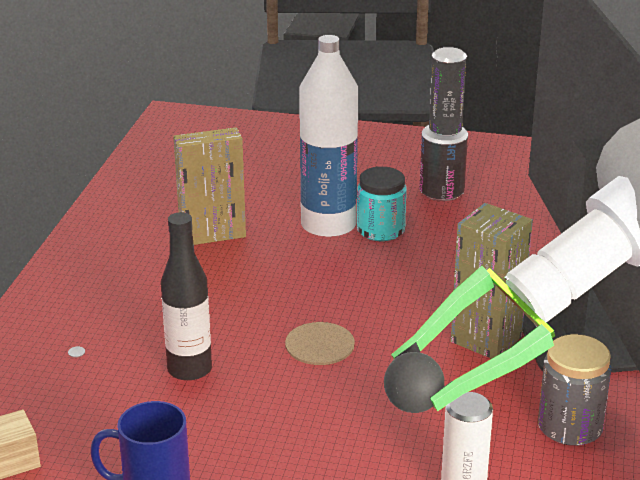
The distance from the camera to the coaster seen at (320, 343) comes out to one hundred eighty-two centimetres.
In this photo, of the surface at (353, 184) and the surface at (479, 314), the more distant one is the surface at (353, 184).
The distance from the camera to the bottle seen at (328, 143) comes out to one hundred ninety-nine centimetres.
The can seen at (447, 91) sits two hundred seven centimetres from the camera.
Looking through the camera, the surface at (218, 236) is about two hundred five centimetres away.
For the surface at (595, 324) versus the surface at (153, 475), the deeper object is the surface at (595, 324).
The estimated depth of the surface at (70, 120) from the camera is four hundred six centimetres.
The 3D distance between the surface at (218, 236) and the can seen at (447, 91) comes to forty-two centimetres.
